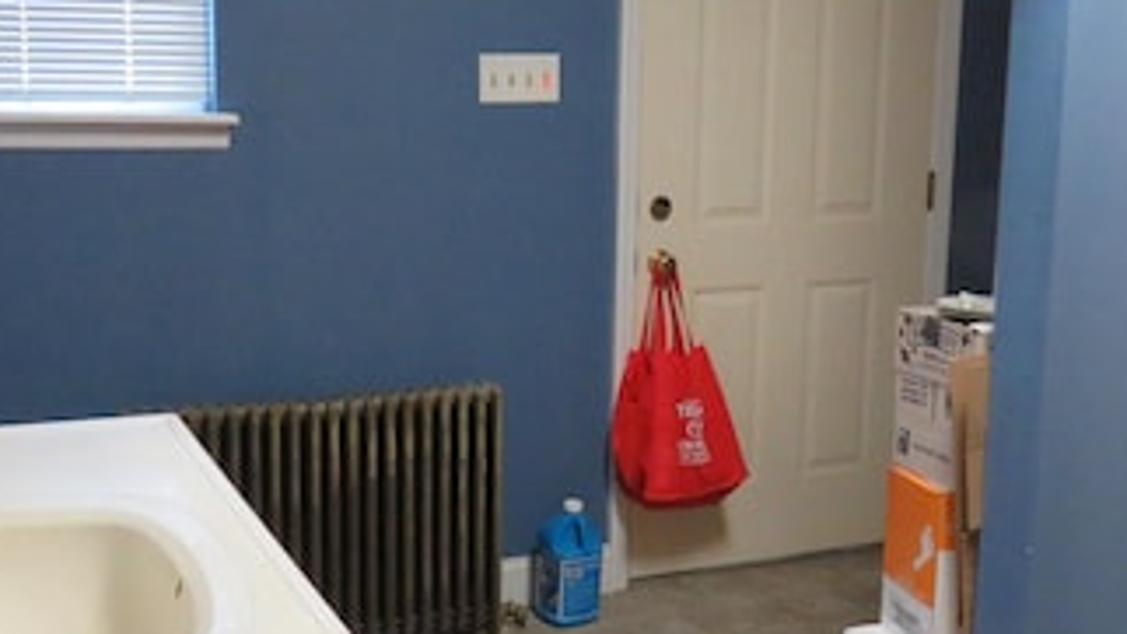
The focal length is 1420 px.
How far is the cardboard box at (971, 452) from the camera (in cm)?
251.6
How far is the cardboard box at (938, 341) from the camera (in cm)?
258.4
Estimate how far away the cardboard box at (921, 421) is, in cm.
260.9
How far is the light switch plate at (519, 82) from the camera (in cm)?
348.0
